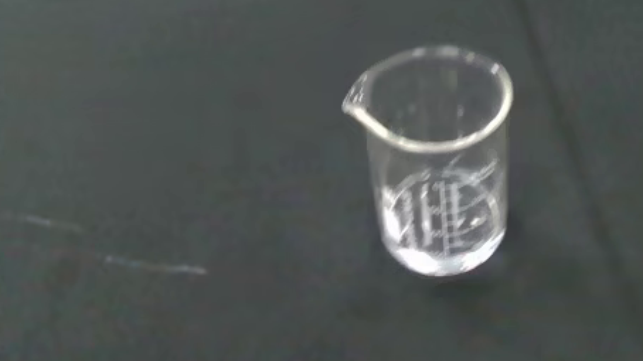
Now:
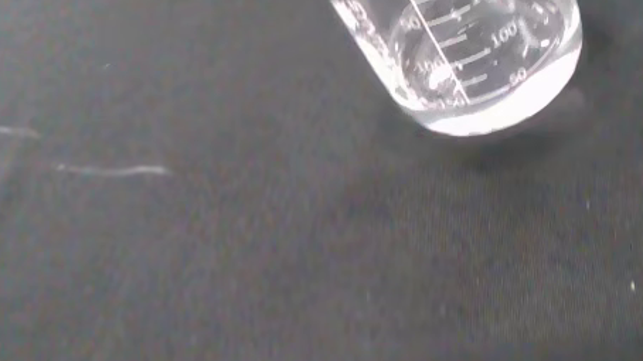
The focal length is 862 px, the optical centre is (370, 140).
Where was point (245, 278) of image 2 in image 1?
[284, 353]
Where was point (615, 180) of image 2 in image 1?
[527, 312]
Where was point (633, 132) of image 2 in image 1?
[535, 285]
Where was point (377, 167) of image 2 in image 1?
[374, 288]
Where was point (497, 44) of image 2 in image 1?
[473, 227]
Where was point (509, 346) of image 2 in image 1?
out of view
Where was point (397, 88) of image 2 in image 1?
[401, 241]
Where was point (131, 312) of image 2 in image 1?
out of view
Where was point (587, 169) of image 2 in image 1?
[510, 304]
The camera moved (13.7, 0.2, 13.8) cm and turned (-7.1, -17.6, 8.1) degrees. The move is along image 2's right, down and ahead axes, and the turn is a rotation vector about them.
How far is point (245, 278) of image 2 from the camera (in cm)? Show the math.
Match in image 1: (284, 353)
Lens distortion: small
Corrected for the turn = (284, 353) rotated by (7.1, 17.6, -8.1) degrees = (574, 236)
Disparity in x = 574 - 245 = 329 px
Pixels from centre = 574 - 370 = 204 px
Depth = (focal length × move right - pixels from centre × move ahead) / disparity = (862 × 13.7 - 204 × 13.8) / 329 = (11809.4 - 2815.2) / 329 = 8994.2 / 329 = 27.3 cm
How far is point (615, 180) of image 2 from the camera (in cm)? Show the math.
Match in image 1: (527, 312)
Lens distortion: small
Corrected for the turn = (527, 312) rotated by (7.1, 17.6, -8.1) degrees = (839, 170)
Disparity in x = 839 - 615 = 224 px
Pixels from centre = 839 - 370 = 469 px
Depth = (focal length × move right - pixels from centre × move ahead) / disparity = (862 × 13.7 - 469 × 13.8) / 224 = (11809.4 - 6472.2) / 224 = 5337.2 / 224 = 23.8 cm
